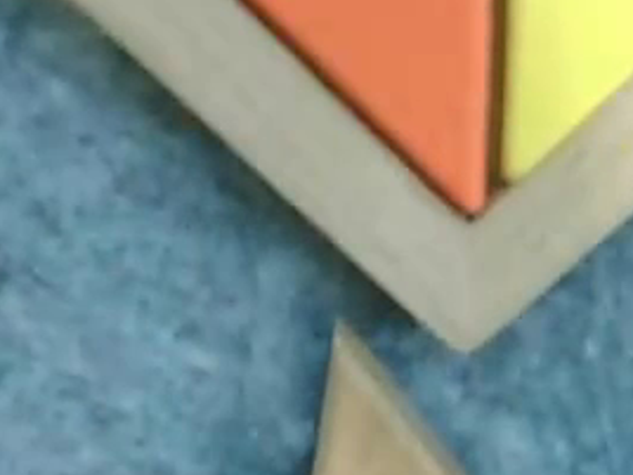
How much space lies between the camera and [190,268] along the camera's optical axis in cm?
10.6

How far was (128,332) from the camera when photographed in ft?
0.355

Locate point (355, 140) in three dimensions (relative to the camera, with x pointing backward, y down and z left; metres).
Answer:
(-0.092, -0.008, -0.003)

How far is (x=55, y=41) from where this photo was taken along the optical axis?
0.101 m

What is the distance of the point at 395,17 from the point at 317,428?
0.143ft

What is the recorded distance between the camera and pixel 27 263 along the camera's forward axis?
107 mm

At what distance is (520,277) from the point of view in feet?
0.311

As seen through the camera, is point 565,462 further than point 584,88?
Yes

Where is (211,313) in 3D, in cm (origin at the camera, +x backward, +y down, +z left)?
(-10.7, 0.8, 1.1)

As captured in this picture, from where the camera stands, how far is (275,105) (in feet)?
0.302

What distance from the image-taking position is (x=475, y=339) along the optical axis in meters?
0.097

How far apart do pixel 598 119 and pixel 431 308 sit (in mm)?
22

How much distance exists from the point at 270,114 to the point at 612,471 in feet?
0.172

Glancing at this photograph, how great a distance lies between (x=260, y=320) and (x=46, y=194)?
2.4 cm

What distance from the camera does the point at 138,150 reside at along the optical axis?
103mm

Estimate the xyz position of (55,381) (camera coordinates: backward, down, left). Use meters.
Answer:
(-0.111, 0.015, 0.027)

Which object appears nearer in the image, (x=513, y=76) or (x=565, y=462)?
(x=513, y=76)

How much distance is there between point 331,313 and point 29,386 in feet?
0.107

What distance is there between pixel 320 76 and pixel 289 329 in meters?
0.028

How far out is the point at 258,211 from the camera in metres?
0.104
